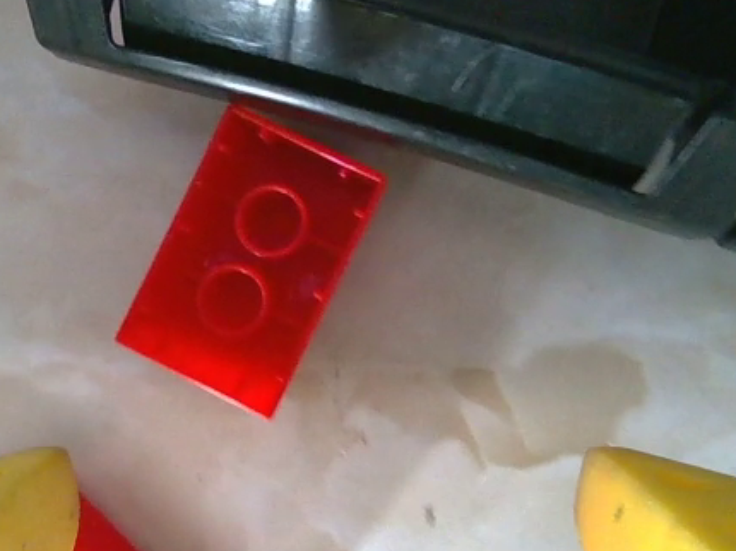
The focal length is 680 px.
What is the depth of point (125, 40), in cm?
11.3
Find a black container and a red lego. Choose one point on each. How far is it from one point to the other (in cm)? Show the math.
Black container: pixel (625, 28), depth ~ 13.5 cm
Red lego: pixel (276, 211), depth ~ 12.3 cm
Difference in the image plane ~ 7.9 cm
Depth difference = 13.5 - 12.3 = 1.2 cm
Total distance = sqrt(difference in the image plane**2 + depth difference**2) = sqrt(7.9**2 + 1.2**2) = 8.0 cm
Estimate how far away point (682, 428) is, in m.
0.137
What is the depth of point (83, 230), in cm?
14.5
